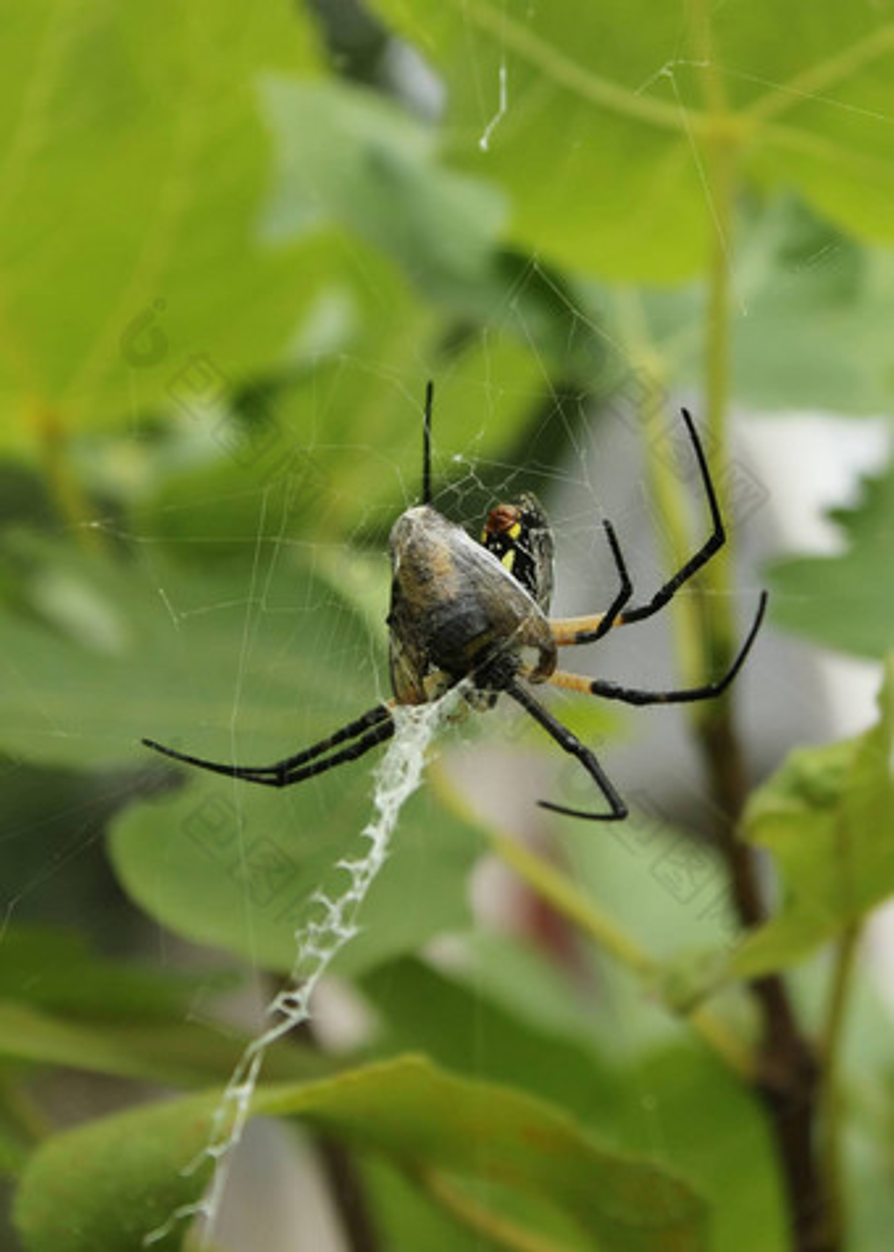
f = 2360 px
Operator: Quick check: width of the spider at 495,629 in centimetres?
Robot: 5.0 centimeters
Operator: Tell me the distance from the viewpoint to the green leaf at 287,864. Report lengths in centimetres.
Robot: 27.3 centimeters
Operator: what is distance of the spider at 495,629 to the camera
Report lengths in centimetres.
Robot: 26.8 centimeters
